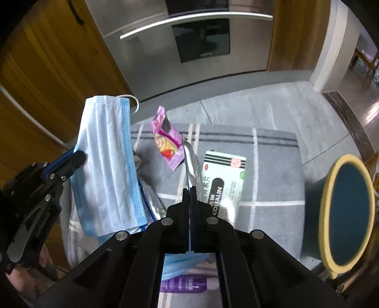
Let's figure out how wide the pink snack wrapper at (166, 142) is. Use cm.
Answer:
4.6 centimetres
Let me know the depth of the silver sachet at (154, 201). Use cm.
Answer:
22.4 centimetres
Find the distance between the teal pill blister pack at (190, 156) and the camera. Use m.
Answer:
0.144 metres
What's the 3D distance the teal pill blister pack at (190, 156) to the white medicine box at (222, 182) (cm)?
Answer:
10.3 centimetres
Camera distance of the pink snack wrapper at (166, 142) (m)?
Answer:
0.250 metres
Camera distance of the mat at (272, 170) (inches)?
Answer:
9.1 inches
